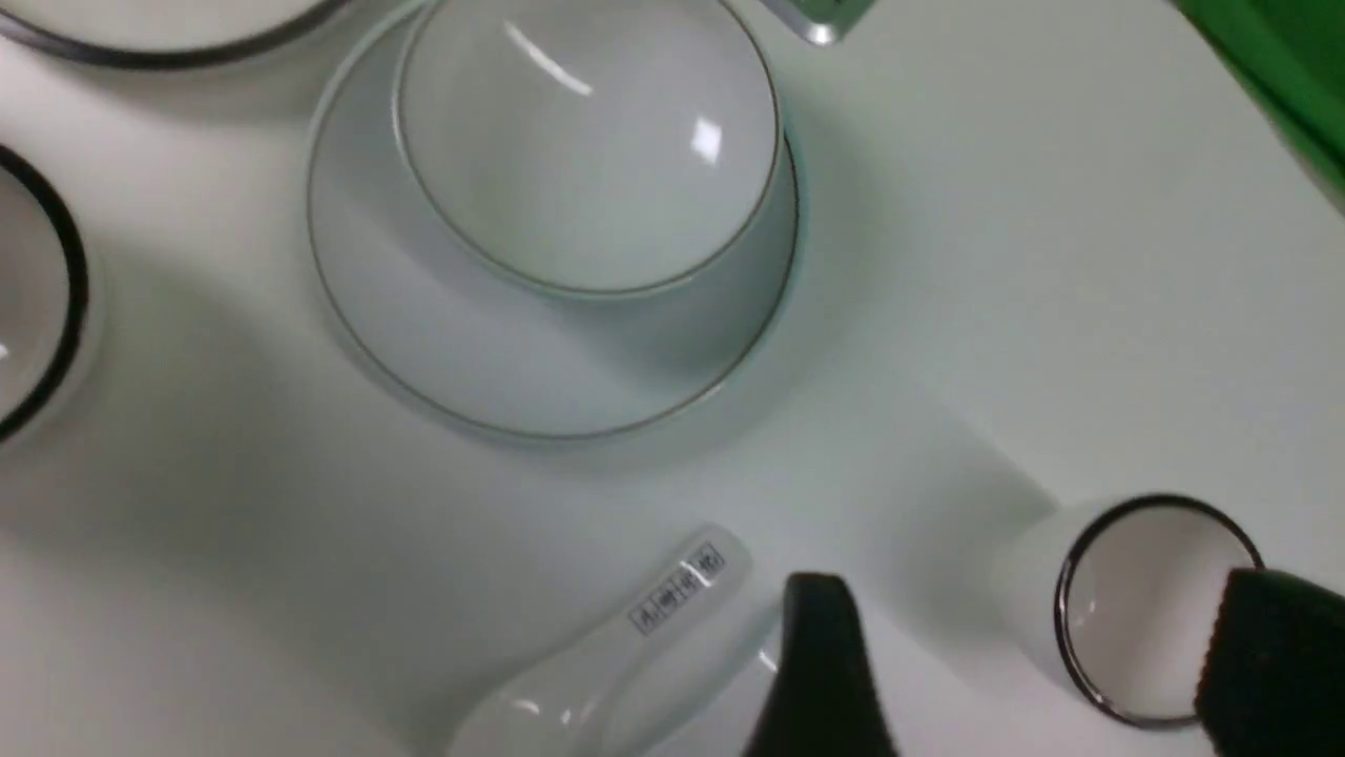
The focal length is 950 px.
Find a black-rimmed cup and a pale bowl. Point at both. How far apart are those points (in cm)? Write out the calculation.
Black-rimmed cup: at (1141, 600), depth ≈ 35.4 cm
Pale bowl: at (587, 147), depth ≈ 35.7 cm
Gap in the image plane ≈ 26.5 cm
Depth gap = 35.7 − 35.4 = 0.3 cm
Total distance = √(gap in the image plane² + depth gap²) = √(26.5² + 0.3²) = 26.5 cm
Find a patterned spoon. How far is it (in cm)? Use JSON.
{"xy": [642, 620], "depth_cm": 35.2}
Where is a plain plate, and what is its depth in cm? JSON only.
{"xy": [473, 364], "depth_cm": 35.0}
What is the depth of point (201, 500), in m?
0.34
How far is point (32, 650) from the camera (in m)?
0.33
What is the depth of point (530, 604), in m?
0.35
